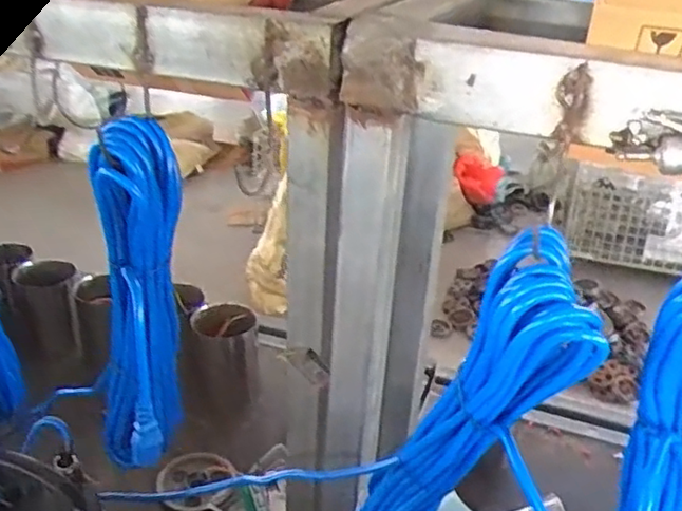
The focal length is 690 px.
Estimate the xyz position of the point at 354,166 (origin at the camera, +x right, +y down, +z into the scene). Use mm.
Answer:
(10, -69, 532)

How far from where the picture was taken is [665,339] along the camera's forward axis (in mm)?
436

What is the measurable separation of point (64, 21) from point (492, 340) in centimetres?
44.2

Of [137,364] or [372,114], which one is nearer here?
[372,114]

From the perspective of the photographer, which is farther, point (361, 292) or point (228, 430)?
point (228, 430)

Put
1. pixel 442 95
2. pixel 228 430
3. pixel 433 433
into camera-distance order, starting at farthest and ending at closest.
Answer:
1. pixel 228 430
2. pixel 433 433
3. pixel 442 95

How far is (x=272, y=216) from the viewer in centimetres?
279.7

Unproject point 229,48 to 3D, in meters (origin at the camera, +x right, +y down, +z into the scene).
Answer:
(-0.089, -0.165, 0.551)

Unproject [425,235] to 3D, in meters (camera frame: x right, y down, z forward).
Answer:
(0.097, -0.022, 0.790)

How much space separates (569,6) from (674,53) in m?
0.27

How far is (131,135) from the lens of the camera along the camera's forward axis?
56.4cm

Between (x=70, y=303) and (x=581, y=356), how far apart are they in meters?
1.16

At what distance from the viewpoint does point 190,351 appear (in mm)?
1254

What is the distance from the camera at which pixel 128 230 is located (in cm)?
58.3

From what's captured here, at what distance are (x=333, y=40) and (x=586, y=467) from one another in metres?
1.01

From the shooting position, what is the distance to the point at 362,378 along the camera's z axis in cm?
61.7

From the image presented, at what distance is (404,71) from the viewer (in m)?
0.48

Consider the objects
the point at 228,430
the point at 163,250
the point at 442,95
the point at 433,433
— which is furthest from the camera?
the point at 228,430

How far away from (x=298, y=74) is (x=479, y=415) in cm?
29.2

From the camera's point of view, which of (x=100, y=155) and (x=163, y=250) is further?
(x=163, y=250)

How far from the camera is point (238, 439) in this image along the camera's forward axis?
1223 mm

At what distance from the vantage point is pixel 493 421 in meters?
0.50

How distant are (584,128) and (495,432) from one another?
0.22 metres
